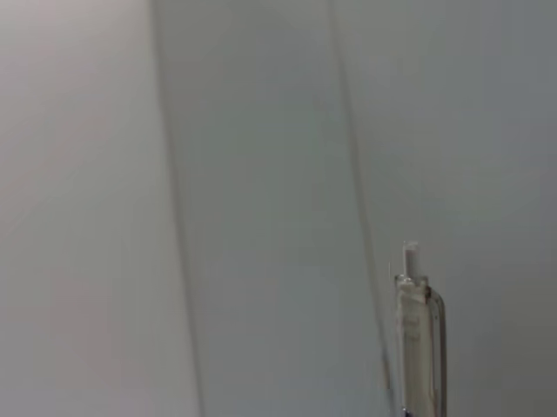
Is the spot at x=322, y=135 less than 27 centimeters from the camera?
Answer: no
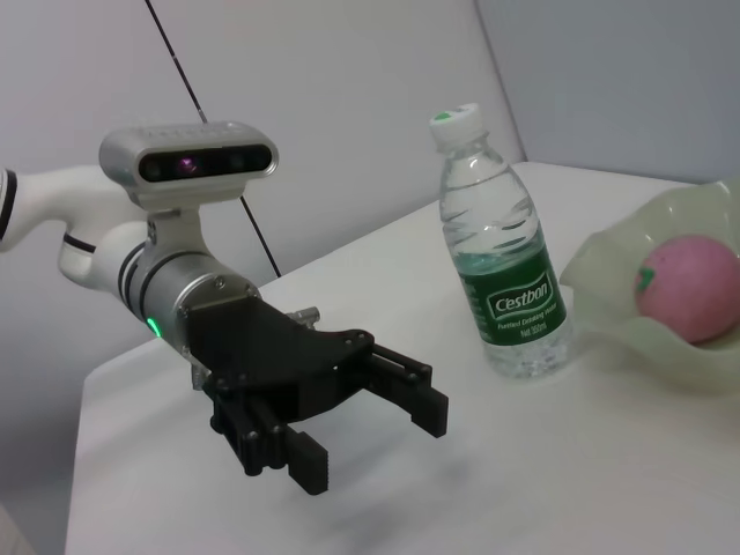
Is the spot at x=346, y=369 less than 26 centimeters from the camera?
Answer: no
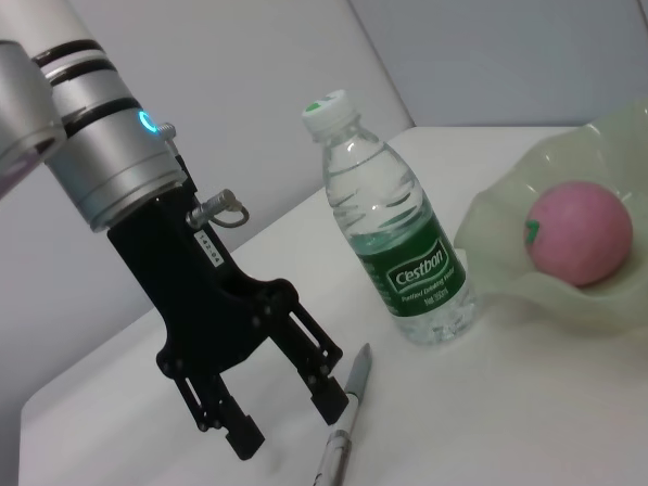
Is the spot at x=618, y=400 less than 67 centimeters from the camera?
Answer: yes
